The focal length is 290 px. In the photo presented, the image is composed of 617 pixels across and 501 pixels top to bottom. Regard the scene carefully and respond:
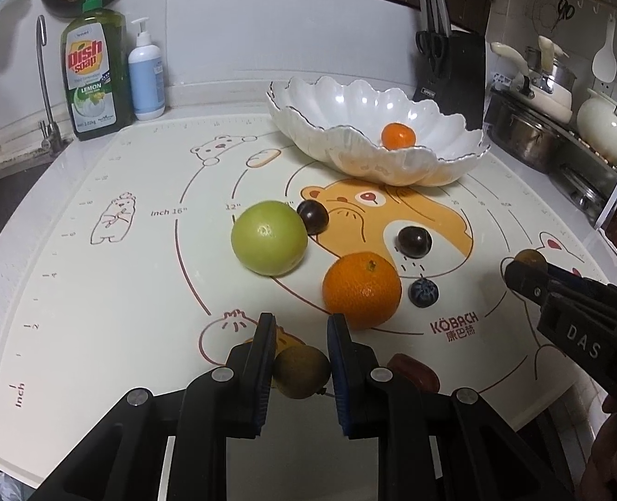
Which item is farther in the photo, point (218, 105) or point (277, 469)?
point (218, 105)

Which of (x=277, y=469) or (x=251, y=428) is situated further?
(x=277, y=469)

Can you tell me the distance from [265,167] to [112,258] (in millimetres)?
184

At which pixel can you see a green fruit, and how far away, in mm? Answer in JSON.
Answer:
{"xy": [269, 238], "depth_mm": 165}

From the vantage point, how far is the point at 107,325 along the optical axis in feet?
0.476

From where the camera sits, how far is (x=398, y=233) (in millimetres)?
219

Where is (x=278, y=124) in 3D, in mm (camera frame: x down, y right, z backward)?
(-137, -32, -286)

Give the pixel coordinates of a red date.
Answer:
[413,372]

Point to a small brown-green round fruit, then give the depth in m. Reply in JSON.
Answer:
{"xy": [302, 372], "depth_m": 0.099}

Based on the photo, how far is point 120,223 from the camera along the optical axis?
212 mm

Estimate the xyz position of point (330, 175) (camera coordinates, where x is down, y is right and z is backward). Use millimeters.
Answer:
(-80, 24, -299)

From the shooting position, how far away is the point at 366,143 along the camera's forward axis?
222 mm

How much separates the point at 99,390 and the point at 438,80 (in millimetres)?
650

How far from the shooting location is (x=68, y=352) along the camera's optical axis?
12.4 centimetres

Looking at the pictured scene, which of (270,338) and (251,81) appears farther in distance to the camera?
(251,81)

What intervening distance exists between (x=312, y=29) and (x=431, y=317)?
1.719ft

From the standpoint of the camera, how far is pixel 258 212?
16.8cm

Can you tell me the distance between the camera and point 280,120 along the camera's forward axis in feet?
0.907

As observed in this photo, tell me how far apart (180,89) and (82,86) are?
7.55 inches

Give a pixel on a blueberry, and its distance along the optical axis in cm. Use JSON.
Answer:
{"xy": [424, 291], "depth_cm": 18.0}

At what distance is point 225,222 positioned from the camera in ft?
0.746
